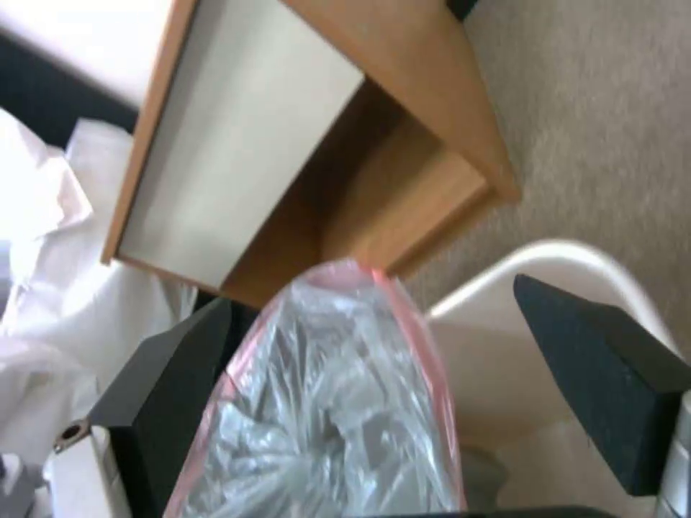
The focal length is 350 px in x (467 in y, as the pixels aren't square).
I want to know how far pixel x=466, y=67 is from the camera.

54.3 centimeters, roughly.

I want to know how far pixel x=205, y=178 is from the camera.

39.7 centimeters, roughly.

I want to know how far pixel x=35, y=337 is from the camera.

46.8 centimeters, roughly.

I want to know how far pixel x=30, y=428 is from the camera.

37.8 centimeters, roughly.

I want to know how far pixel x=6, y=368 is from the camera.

34.8 centimeters, roughly.

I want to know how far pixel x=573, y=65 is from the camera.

46.0 centimeters, roughly.

